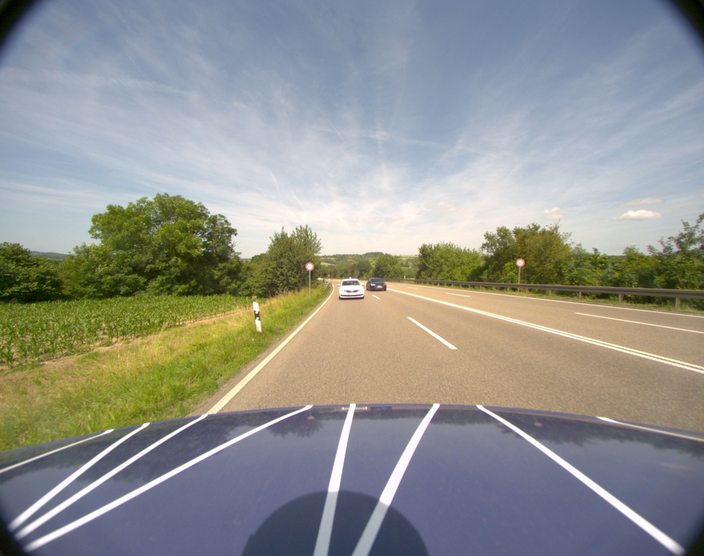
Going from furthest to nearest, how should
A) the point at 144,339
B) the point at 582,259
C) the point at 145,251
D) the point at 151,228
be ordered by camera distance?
the point at 151,228, the point at 145,251, the point at 582,259, the point at 144,339

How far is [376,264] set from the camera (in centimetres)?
7782

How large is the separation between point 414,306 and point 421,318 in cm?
396

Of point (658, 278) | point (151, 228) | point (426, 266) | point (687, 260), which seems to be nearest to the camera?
point (687, 260)

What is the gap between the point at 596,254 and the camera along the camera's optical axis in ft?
54.4

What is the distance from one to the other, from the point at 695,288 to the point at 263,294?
34.6m

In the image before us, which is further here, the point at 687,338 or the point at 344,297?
the point at 344,297

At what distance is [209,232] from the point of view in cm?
3317

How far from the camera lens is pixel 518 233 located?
2434 centimetres

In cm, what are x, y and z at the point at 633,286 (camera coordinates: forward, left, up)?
(1288, -1460, -28)

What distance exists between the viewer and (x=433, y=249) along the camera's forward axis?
46.4m

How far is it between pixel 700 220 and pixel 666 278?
9.13 ft

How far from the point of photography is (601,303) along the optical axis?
1225cm

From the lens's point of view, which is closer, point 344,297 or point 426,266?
point 344,297

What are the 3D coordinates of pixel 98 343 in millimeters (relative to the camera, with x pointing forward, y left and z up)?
(9517, 9812, -2396)

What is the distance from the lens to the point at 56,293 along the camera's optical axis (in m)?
18.4

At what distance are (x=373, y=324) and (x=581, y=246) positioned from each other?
17.1 m

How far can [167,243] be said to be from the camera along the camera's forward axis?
25.8m

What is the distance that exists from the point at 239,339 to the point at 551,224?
80.2 feet

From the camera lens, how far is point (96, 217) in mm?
23398

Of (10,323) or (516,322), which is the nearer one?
(516,322)

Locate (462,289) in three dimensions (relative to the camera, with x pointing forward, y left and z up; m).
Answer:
(26.22, -11.59, -0.89)

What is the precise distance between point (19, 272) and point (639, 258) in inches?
1549
